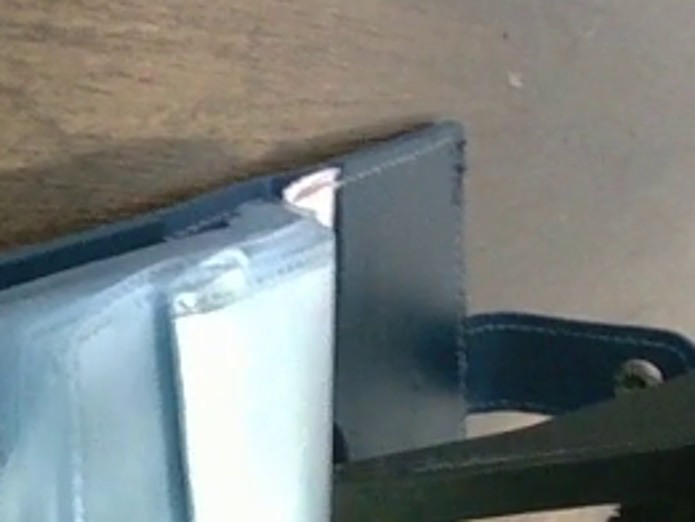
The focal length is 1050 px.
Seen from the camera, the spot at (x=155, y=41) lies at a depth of 12.1cm.
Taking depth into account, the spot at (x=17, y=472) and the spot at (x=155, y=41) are 5.7cm apart.
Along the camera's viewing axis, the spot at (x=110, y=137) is 11.6cm out.
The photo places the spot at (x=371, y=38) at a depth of 17.3cm.
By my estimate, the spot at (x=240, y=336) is 10.6cm from the camera.
